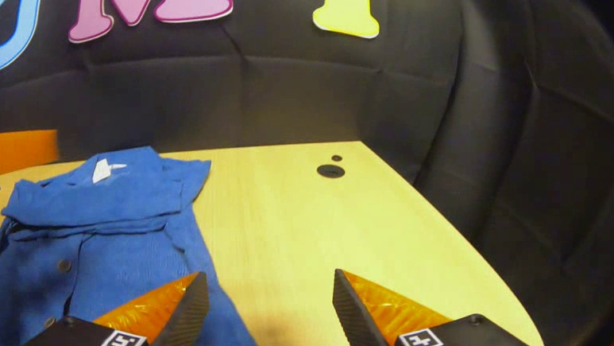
> Please report the distance between the lens and the spot at pixel [182, 59]. Measure in centimeters. Roughly is fine.
41 centimetres
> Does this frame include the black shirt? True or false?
false
> please estimate depth for the shirt seen at [109, 258]
Measure in centimeters. Roughly is fine.
24 centimetres
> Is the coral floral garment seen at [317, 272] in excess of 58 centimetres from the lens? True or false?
not visible
